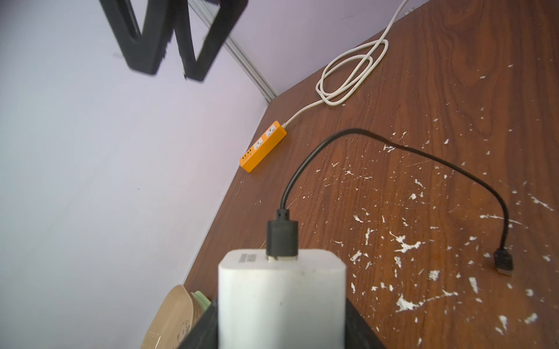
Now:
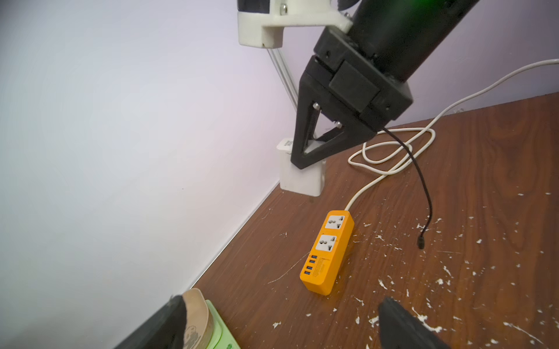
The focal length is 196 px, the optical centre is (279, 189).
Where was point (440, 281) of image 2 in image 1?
[413, 196]
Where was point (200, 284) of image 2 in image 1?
[191, 277]
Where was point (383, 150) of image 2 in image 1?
[338, 79]
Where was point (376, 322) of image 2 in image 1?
[357, 258]
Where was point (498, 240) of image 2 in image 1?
[465, 133]
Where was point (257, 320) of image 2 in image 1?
hidden
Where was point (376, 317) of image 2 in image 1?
[356, 253]
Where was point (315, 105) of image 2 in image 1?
moved
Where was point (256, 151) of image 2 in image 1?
[211, 125]
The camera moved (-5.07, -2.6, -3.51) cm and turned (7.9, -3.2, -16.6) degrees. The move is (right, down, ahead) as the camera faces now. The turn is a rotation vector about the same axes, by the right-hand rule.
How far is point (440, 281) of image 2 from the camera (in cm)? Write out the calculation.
Match in image 1: (413, 196)
Lens distortion: small, but non-square pixels can throw off triangulation
Estimated depth ≈ 26.3 cm
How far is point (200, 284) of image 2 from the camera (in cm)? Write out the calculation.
Match in image 1: (191, 277)
Lens distortion: small, but non-square pixels can throw off triangulation
Estimated depth ≈ 52.6 cm
